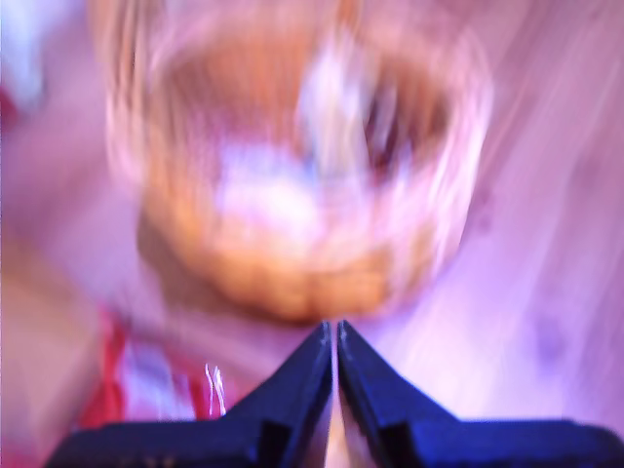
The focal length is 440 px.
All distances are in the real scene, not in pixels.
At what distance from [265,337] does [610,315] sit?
0.216m

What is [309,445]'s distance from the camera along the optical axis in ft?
0.300

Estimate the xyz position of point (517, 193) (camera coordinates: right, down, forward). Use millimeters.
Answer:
(147, -34, 328)

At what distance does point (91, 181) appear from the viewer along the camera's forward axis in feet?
1.156

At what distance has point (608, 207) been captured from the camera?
0.316 metres

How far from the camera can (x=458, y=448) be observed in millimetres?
53

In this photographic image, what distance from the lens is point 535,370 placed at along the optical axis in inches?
10.26

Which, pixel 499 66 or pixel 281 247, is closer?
pixel 281 247

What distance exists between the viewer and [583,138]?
351mm

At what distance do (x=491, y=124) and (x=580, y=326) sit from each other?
0.175 meters

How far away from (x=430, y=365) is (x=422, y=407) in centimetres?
19.3

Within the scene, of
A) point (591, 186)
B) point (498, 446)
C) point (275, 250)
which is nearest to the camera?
point (498, 446)

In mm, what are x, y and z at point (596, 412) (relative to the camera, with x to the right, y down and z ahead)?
(155, 97, 247)

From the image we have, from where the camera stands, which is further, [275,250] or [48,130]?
[48,130]

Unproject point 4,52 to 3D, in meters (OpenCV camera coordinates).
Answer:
(-0.267, -0.159, 0.372)

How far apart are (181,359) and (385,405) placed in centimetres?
21.3

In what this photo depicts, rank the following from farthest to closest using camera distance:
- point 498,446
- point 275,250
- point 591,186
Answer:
point 591,186, point 275,250, point 498,446

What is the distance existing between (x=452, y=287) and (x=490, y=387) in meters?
0.065

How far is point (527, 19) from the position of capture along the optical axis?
432mm

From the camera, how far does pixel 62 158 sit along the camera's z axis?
36.8 cm

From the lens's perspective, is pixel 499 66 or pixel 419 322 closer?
pixel 419 322

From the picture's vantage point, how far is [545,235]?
30.8cm

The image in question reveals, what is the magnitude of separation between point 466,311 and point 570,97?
0.224 metres
